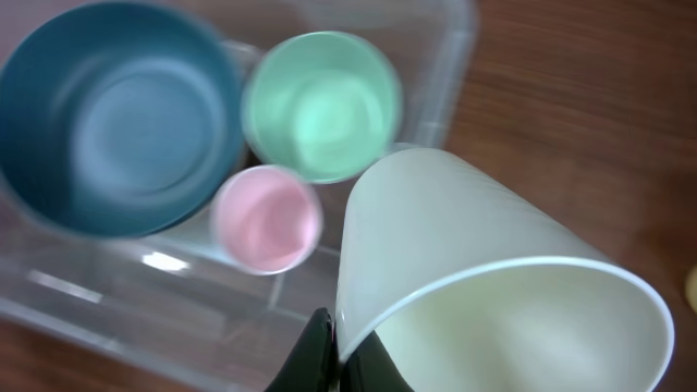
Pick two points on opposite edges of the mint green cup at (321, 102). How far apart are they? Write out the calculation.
Real span ≈ 12.4 cm
Endpoints: (254, 71), (394, 137)
Span in pixels = √((394 - 254)² + (137 - 71)²) = 155 px
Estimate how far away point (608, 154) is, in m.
0.325
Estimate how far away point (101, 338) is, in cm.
35.0
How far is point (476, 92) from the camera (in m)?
0.339
